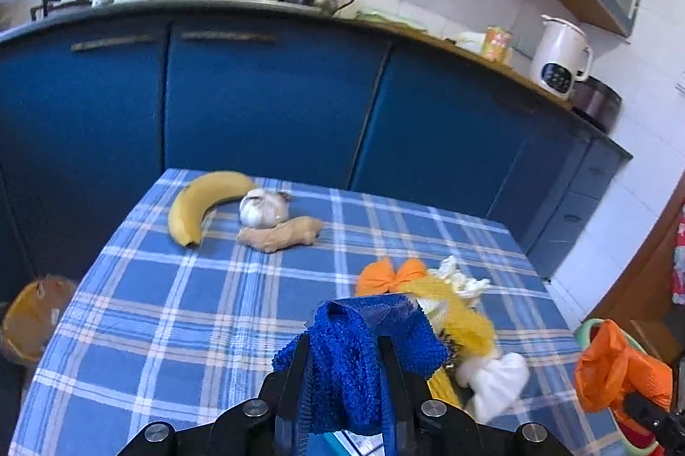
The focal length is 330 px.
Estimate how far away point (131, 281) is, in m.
0.254
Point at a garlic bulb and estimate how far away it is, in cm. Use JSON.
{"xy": [262, 207], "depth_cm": 33.9}
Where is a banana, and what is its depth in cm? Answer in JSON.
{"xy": [223, 185], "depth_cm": 36.2}
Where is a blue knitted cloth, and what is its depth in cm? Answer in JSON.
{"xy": [345, 329], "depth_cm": 11.3}
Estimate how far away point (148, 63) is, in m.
0.380
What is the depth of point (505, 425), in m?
0.232
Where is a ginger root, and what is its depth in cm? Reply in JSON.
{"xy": [297, 231], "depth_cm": 33.9}
